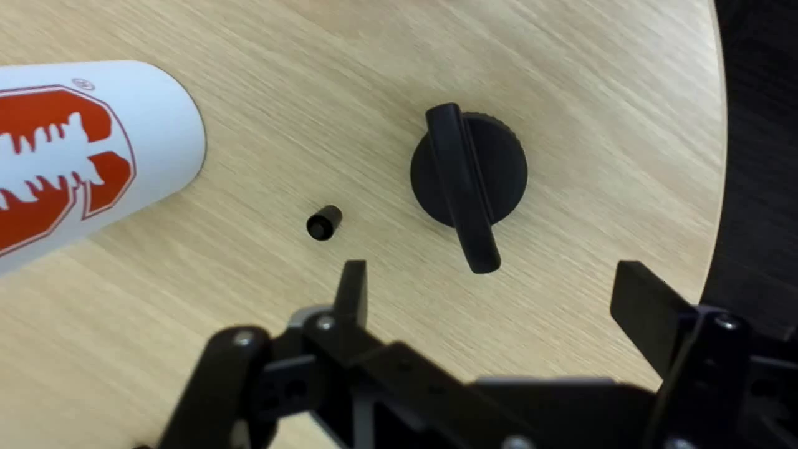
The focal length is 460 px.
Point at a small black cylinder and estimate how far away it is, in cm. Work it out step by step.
Pixel: (323, 222)
Endpoints: (311, 236), (339, 208)
Size in pixels = sqrt((339 - 311)^2 + (236 - 208)^2) = 40 px
True size ≈ 2.7 cm
Distance from the camera = focal length * true size / size in pixels = 460 * 2.7 / 40 = 31.1 cm
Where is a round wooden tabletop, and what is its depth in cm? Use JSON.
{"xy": [593, 93], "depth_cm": 25.4}
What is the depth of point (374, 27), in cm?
26.1
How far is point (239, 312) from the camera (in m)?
0.354
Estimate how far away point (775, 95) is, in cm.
88.0
